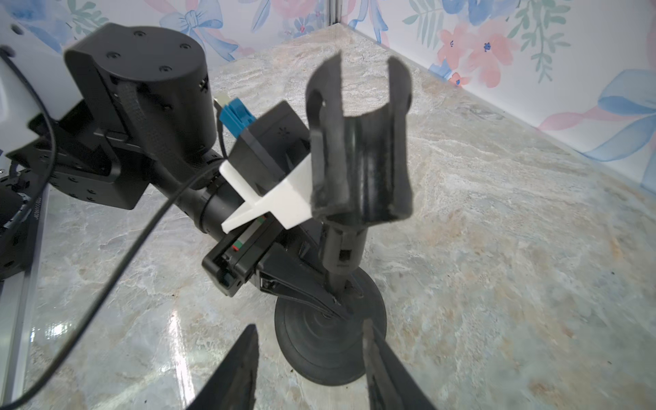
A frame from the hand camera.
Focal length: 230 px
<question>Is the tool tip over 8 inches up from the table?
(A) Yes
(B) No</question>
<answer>B</answer>
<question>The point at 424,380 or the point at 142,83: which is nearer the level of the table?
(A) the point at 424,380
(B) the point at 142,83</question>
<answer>A</answer>
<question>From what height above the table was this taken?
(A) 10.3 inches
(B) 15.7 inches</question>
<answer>A</answer>
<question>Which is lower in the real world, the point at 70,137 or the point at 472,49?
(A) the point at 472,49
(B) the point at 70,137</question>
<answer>A</answer>
